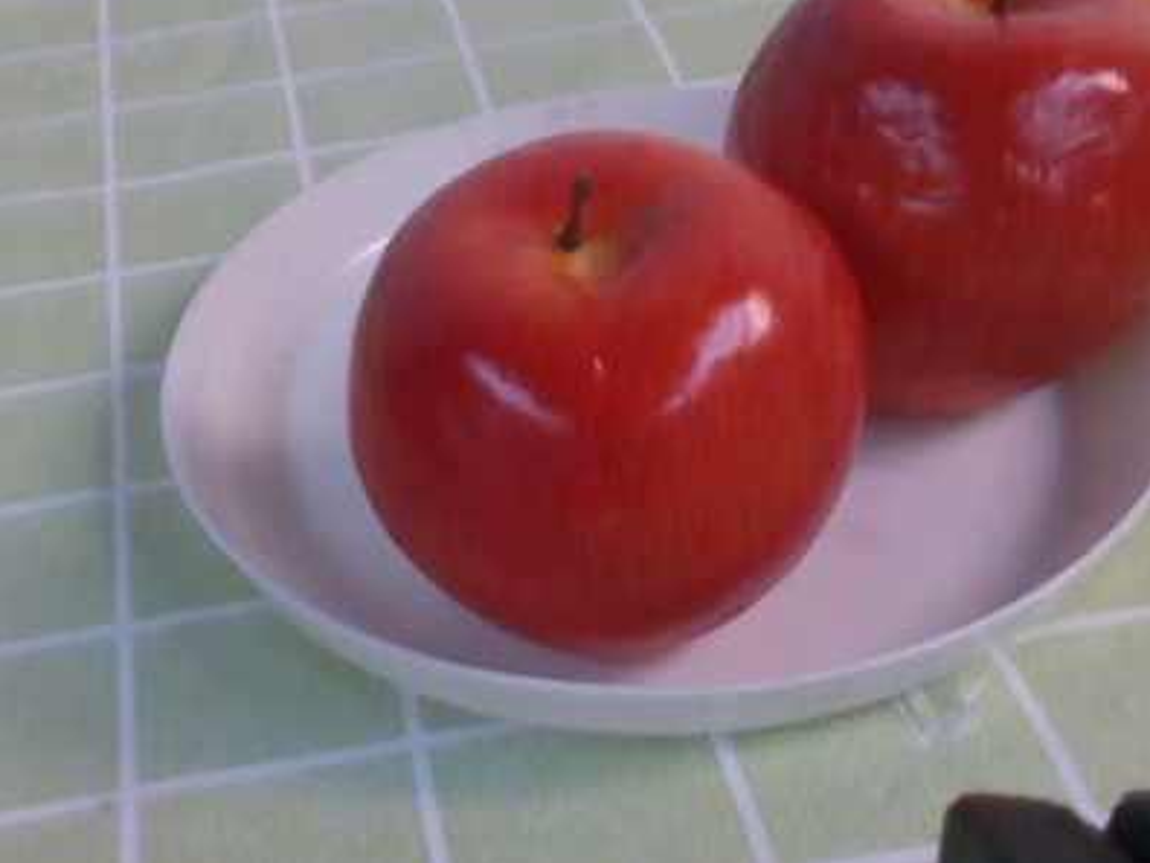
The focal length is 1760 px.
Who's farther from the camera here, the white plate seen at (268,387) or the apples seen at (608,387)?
white plate

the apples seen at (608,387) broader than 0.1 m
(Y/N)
N

